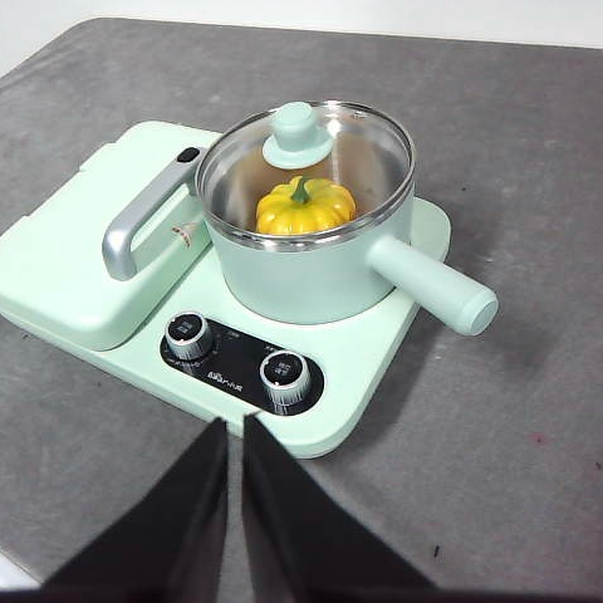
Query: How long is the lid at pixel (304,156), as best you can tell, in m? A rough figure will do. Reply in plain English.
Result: Along its longest axis, the lid at pixel (304,156) measures 0.15m.
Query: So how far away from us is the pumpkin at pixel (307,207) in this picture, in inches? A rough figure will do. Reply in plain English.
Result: The distance between the lens and the pumpkin at pixel (307,207) is 17in.
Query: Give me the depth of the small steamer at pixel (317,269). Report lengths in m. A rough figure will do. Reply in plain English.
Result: The distance between the lens and the small steamer at pixel (317,269) is 0.38m.
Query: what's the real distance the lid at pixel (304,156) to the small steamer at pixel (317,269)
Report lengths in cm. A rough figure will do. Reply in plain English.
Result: The direct distance between the lid at pixel (304,156) and the small steamer at pixel (317,269) works out to 8cm.
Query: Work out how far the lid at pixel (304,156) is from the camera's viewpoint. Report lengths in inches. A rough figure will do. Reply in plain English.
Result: The distance from the camera to the lid at pixel (304,156) is 15in.
